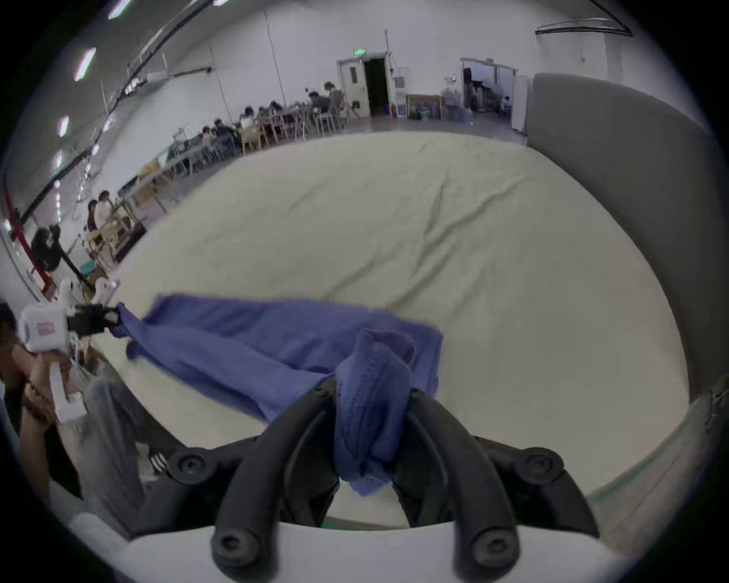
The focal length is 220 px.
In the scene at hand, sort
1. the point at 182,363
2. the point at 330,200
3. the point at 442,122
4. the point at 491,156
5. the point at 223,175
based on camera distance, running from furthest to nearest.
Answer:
the point at 442,122, the point at 223,175, the point at 491,156, the point at 330,200, the point at 182,363

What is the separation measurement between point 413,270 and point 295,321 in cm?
17.6

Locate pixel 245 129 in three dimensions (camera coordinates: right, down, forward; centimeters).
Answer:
(-279.3, -381.1, 362.9)

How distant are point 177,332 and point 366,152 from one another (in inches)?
32.92

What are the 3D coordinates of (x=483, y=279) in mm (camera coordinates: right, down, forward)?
(171, -18, 280)

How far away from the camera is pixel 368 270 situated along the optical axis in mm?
315

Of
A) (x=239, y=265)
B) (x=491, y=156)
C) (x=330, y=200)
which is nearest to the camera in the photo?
(x=239, y=265)

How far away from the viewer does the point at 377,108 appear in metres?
5.344

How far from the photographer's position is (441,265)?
0.306 metres

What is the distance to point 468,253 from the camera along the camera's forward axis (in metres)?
0.316

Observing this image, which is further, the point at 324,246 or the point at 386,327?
the point at 324,246

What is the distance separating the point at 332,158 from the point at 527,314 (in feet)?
2.666

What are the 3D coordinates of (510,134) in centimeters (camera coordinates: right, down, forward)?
(368.1, -395.4, 364.0)

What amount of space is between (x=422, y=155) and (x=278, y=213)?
21.45 inches

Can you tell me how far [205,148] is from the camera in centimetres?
422.1

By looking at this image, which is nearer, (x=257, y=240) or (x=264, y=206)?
(x=257, y=240)

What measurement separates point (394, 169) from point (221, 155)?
6.728m

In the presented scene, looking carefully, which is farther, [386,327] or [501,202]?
[501,202]

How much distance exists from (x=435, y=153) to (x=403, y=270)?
0.646 meters

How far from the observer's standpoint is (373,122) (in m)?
4.680

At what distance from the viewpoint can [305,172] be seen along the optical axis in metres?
0.654

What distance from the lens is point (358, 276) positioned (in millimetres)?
310

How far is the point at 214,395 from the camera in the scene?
0.211m
